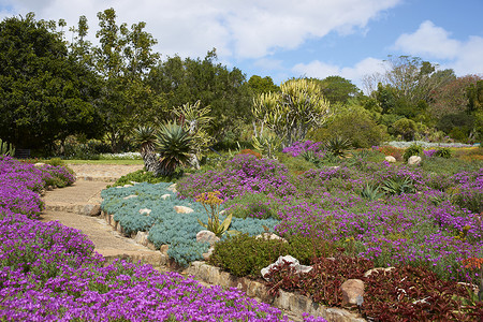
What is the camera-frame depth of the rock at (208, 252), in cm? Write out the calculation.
Edges: (212, 246), (204, 260)
Physical size across the line of sight ≈ 25.9 cm
Apparent size = sqrt((212 - 204)^2 + (260 - 246)^2) = 16 px
Focal length ≈ 360 px
Depth = focal length * physical size / apparent size = 360 * 25.9 / 16 = 582.8 cm
